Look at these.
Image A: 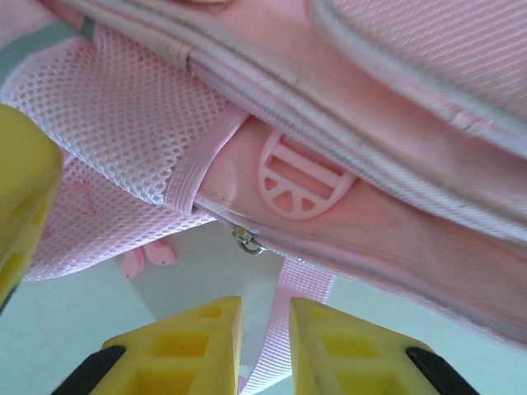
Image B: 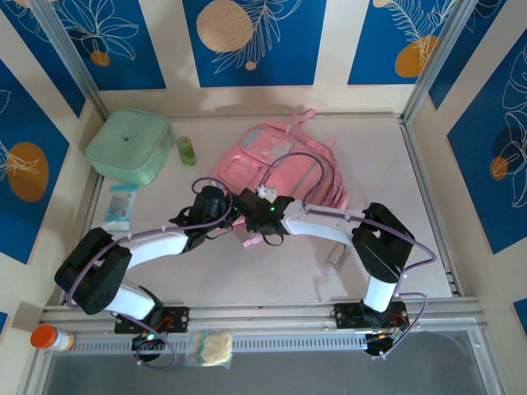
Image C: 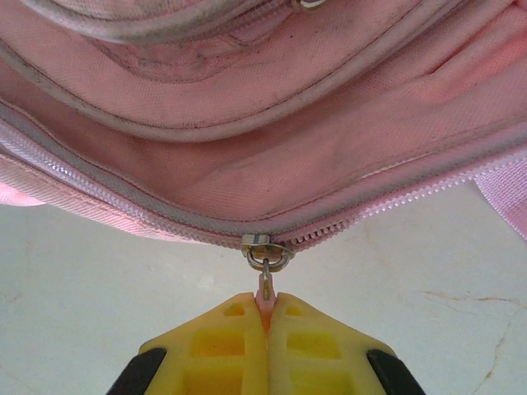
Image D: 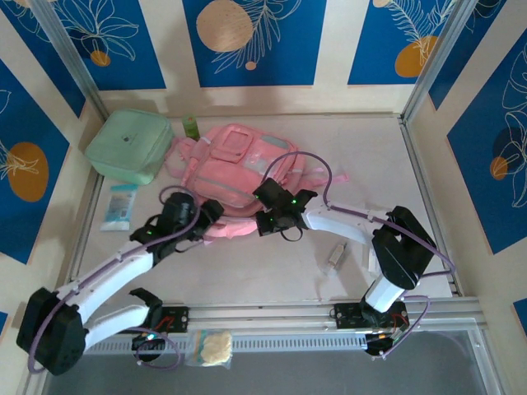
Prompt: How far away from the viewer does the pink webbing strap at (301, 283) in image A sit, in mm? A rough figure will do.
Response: About 143 millimetres.

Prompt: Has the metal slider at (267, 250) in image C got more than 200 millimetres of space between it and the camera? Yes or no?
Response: no

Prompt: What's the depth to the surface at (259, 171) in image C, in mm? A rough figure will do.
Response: Maybe 124 millimetres.

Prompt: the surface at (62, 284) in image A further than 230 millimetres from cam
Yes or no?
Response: no

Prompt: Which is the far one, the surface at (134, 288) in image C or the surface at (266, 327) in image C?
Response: The surface at (134, 288) in image C is deeper.

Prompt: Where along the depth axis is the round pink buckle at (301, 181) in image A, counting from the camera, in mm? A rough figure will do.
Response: Close to 107 millimetres.

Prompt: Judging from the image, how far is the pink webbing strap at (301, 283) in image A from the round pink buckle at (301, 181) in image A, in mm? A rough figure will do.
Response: 57 millimetres or so.

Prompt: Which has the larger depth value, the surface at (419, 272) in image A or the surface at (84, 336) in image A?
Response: the surface at (84, 336) in image A

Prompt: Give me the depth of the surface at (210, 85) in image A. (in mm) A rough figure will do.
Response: Somewhere near 111 millimetres.

